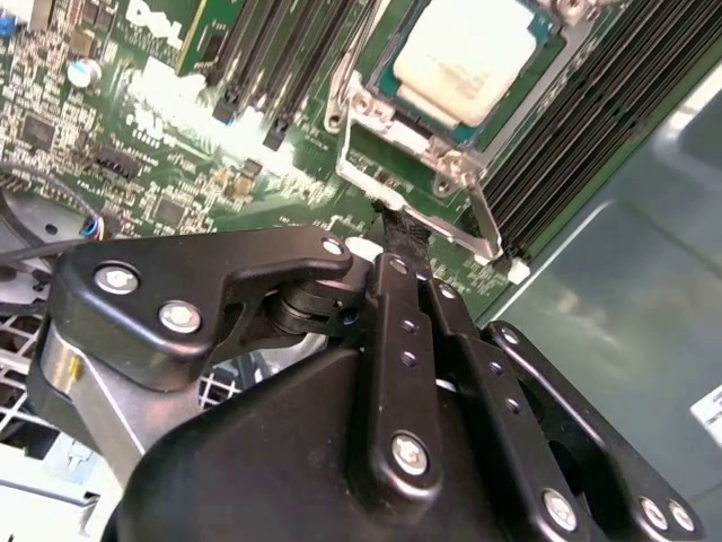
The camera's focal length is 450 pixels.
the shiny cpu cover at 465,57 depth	6.5 inches
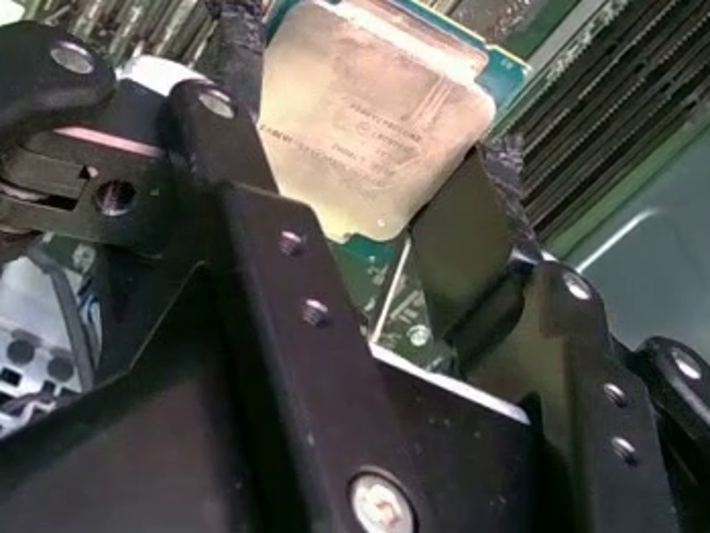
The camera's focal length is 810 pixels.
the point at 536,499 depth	3.4 inches
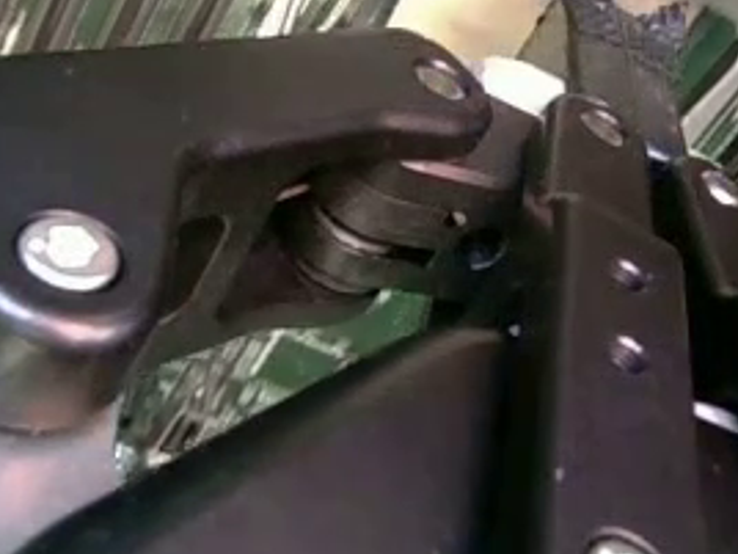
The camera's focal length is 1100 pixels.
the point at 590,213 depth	3.9 inches
